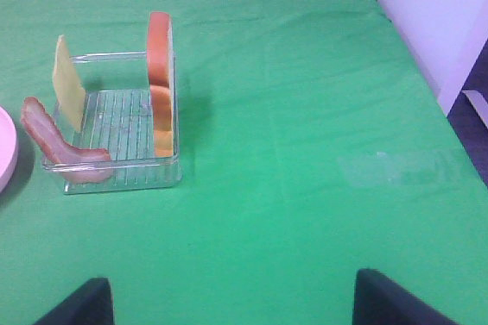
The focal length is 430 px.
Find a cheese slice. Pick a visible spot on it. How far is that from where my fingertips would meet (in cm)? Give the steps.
Where the fingertips would meet: pixel (229, 303), depth ≈ 12.0 cm
Cheese slice: pixel (69, 90), depth ≈ 50.5 cm
Forward = object depth - fingertip depth = 50.5 - 12.0 = 38.5 cm
Right of the fingertips ≈ -18.5 cm
Down from the fingertips ≈ -14.8 cm
Total distance = √(forward² + right² + down²) = √(38.5² + (-18.5)² + (-14.8)²) = 45.2 cm
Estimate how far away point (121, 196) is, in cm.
45.4
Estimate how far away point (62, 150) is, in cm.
45.6
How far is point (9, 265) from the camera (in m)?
0.402
